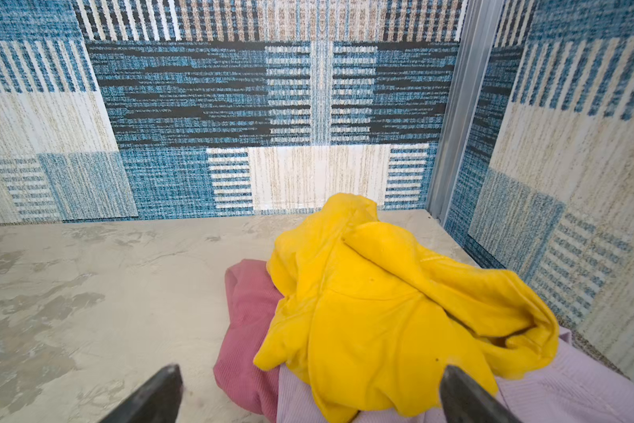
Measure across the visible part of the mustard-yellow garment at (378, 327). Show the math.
Physical size ≈ 20.0 cm
Edge pixels: (268, 271), (496, 387)
Apparent size = √((496 - 268)² + (387 - 271)²) = 256 px
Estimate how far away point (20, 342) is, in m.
0.260
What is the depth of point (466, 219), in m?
0.464
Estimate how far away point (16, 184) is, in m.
0.452
